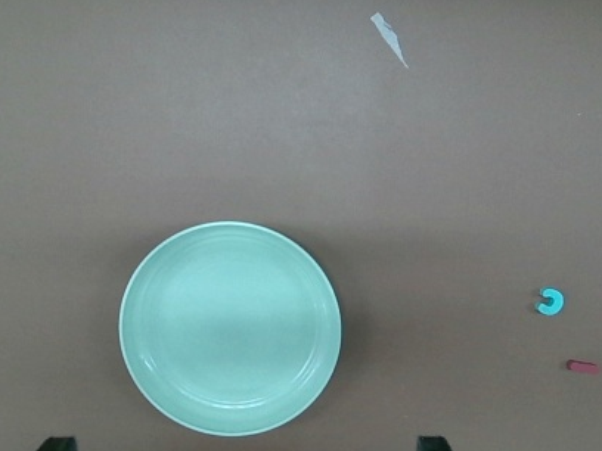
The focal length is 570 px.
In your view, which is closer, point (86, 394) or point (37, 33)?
point (37, 33)

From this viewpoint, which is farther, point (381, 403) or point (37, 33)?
point (381, 403)

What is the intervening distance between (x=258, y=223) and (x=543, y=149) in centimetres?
26.4

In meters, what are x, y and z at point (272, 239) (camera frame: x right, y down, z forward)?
(-0.025, 0.012, 0.503)

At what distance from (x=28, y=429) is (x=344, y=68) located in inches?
17.77

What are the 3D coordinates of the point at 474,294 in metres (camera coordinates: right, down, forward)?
(0.160, 0.064, 0.532)

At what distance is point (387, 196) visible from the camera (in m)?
0.520

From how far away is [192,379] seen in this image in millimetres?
530

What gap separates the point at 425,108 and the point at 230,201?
192 millimetres

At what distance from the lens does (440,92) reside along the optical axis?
1.672 ft

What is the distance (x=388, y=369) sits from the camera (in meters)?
0.539

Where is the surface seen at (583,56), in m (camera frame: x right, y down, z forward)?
(0.248, -0.149, 0.509)

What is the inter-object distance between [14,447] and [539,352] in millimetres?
511

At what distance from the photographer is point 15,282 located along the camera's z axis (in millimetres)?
521

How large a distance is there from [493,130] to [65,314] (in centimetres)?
42.6

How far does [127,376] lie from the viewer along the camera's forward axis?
1.752 feet

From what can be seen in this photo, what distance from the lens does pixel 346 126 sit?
0.511 meters

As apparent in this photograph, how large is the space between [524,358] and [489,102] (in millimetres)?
240

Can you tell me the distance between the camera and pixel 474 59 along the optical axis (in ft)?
1.663

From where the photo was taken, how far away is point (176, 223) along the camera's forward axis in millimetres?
518
